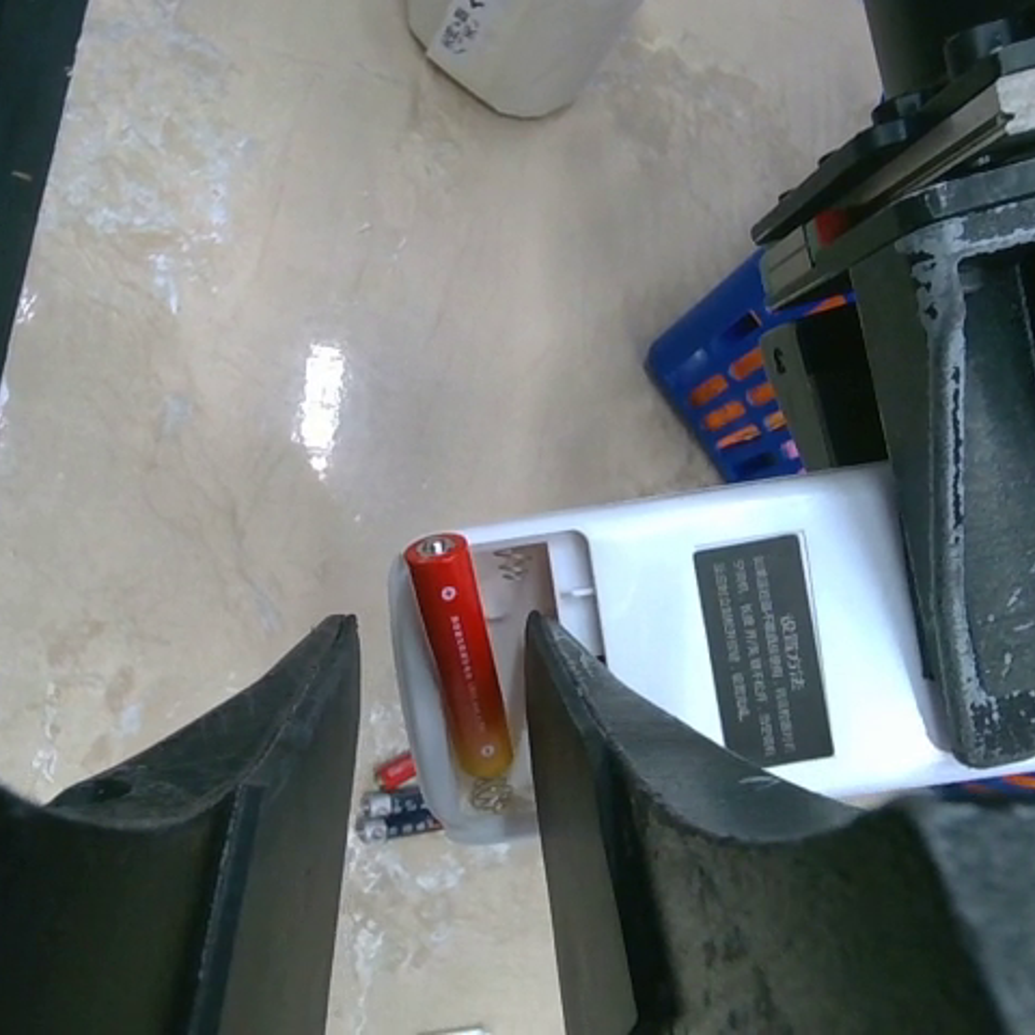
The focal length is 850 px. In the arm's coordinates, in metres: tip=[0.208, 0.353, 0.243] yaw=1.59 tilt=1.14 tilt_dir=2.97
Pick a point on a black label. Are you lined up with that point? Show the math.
Black label: pixel (757, 609)
Going straight down, the gripper lands at: (442, 632)
Gap right in the picture ~ 0.041 m
Gap up in the picture ~ 0.001 m
Picture right, in the arm's axes = (cos(yaw), sin(yaw)) = (cos(1.59), sin(1.59)) = (-0.019, 1.000)
Picture up, in the arm's axes = (-sin(yaw), cos(yaw)) = (-1.000, -0.019)
Move = gap right * picture right + gap up * picture up = 0.041 * (-0.019, 1.000) + 0.001 * (-1.000, -0.019) = (-0.002, 0.041) m
Target = tip + move = (0.208, 0.353) + (-0.002, 0.041) = (0.206, 0.394) m
Length of the move = sqrt((-0.002)**2 + 0.041**2) = 0.041 m
Lined up (within 0.02 m)? 0.041 >= 0.02, so no
